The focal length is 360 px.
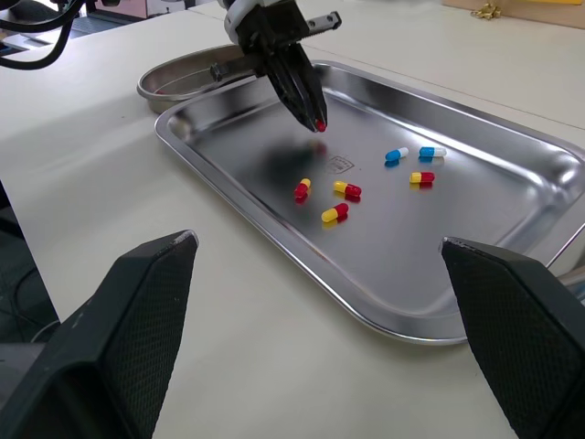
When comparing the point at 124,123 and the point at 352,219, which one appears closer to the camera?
the point at 352,219

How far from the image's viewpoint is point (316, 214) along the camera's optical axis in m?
0.244

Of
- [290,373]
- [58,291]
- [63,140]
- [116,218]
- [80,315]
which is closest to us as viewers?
[80,315]

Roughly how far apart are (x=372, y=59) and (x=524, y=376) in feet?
1.436

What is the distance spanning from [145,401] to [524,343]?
0.073 metres

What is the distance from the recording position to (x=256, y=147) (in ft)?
1.020

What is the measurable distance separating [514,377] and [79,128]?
0.425m

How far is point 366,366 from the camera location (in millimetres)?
166

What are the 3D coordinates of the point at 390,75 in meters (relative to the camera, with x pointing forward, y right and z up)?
(0.397, 0.109, 0.163)

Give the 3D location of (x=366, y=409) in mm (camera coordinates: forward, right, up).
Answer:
(152, 31, -81)

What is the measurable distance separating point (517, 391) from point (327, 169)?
0.735ft

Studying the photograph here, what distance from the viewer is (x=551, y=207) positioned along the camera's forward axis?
0.226 m

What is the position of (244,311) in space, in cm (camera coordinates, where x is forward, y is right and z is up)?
(19.5, -2.7, -4.9)

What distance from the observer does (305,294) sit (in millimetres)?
199

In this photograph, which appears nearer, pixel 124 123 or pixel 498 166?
pixel 498 166

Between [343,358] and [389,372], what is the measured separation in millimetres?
22

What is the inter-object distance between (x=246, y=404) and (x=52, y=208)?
0.731 ft

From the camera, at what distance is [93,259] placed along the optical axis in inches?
9.18

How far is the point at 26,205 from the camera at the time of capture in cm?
28.3

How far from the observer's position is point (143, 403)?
6.6 centimetres

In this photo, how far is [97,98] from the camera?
0.430 meters

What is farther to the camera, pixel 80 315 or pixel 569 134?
pixel 569 134

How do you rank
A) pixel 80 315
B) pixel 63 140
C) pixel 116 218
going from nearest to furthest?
pixel 80 315 → pixel 116 218 → pixel 63 140
